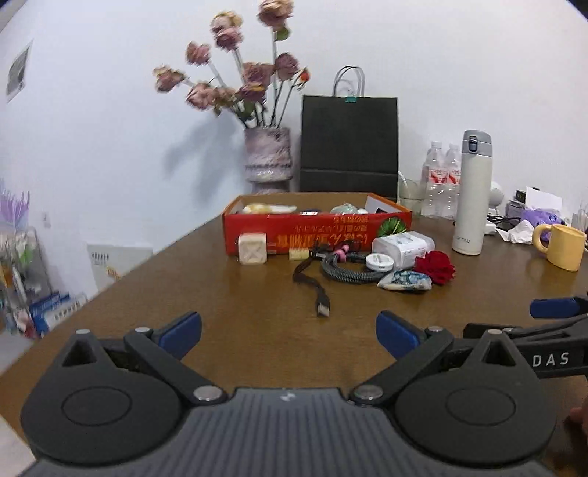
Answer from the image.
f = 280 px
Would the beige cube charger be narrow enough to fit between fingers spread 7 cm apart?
yes
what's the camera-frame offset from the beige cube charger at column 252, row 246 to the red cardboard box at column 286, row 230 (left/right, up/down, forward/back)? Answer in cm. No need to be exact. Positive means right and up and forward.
+5, +2, +3
